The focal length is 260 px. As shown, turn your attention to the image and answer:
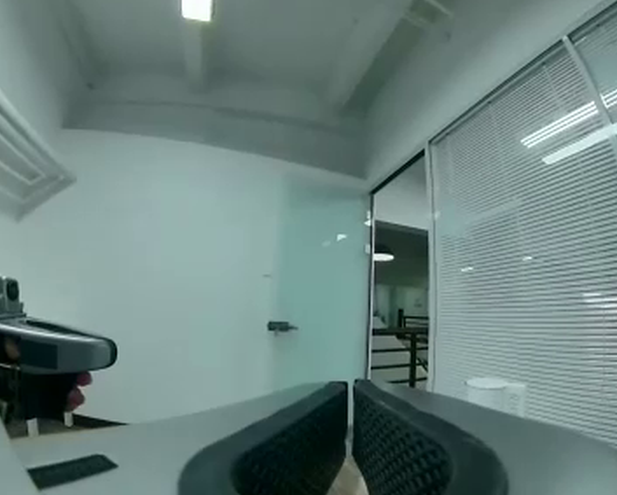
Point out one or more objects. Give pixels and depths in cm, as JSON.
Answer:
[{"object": "kettle", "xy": [495, 394], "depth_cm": 62.3}]

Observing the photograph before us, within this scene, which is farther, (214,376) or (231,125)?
(231,125)

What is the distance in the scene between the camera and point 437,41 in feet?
5.444

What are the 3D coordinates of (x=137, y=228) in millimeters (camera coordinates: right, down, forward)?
(-1433, -159, 2075)

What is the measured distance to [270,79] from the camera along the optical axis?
8.754 feet

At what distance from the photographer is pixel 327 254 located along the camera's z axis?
238.0cm

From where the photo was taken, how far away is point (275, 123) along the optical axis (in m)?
2.655

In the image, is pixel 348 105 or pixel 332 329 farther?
pixel 348 105

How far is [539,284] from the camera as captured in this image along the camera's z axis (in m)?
0.864

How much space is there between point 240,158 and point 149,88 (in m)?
1.341

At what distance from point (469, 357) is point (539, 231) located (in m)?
0.751

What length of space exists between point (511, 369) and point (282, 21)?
3030mm

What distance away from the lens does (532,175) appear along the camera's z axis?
3.077ft

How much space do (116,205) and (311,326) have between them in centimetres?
196.6

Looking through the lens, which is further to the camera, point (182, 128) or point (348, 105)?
point (348, 105)

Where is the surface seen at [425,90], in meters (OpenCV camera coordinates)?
(0.897, -1.282, 1.793)

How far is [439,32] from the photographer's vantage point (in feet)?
5.387

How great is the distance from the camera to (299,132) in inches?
106.64
